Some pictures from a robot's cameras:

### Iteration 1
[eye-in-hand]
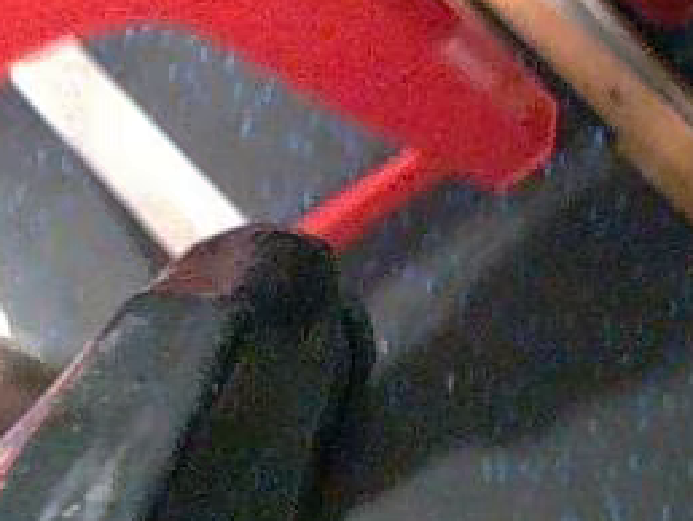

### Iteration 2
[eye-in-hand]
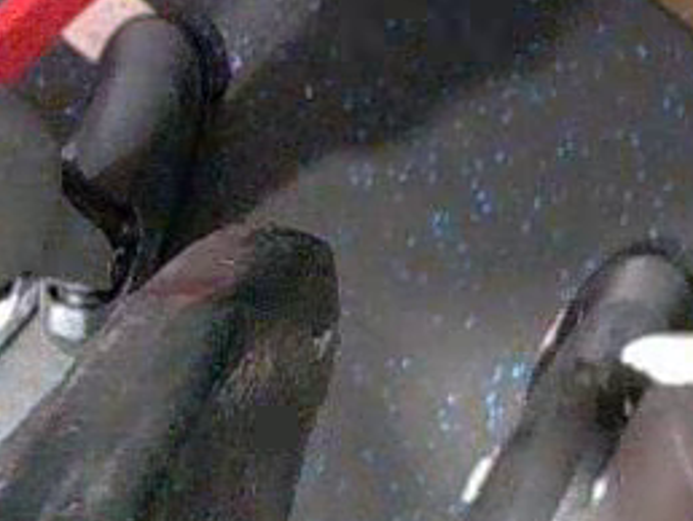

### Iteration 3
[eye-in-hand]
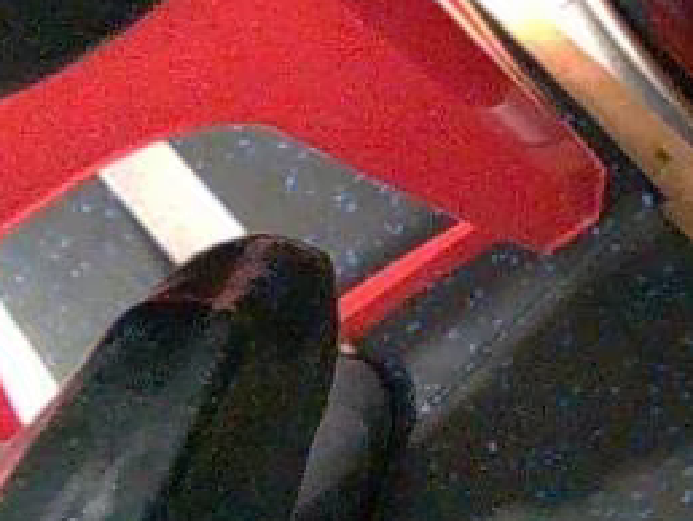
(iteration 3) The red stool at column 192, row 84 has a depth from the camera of 12.2 inches.
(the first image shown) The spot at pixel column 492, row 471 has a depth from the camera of 26.3 inches.
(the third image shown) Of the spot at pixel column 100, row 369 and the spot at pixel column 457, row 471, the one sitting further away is the spot at pixel column 457, row 471.
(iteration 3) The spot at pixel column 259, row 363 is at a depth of 3.2 inches.
